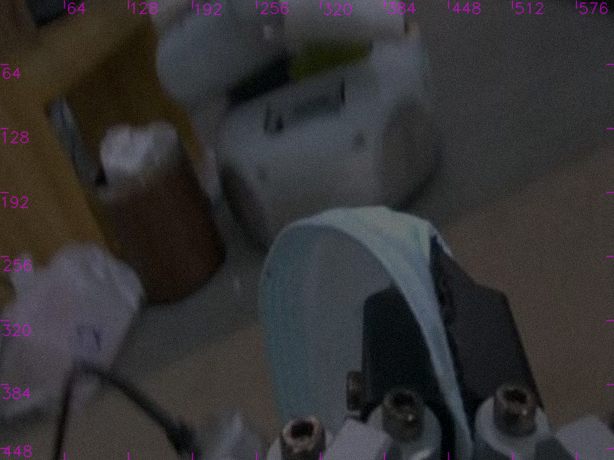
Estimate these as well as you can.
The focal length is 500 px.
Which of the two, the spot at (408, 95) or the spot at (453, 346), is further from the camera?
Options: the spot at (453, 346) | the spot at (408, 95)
the spot at (408, 95)
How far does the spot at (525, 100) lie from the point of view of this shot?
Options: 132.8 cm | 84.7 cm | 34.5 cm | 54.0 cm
132.8 cm
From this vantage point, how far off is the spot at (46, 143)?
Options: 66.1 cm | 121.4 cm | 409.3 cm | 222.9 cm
121.4 cm
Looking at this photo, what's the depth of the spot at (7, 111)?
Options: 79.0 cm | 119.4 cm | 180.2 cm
119.4 cm
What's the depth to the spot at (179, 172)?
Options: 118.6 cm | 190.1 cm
118.6 cm
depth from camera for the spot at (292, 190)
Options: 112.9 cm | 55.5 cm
112.9 cm
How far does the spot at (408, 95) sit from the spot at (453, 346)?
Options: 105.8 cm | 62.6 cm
105.8 cm
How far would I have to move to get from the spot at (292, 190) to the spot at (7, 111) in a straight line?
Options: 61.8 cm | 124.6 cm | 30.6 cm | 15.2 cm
61.8 cm
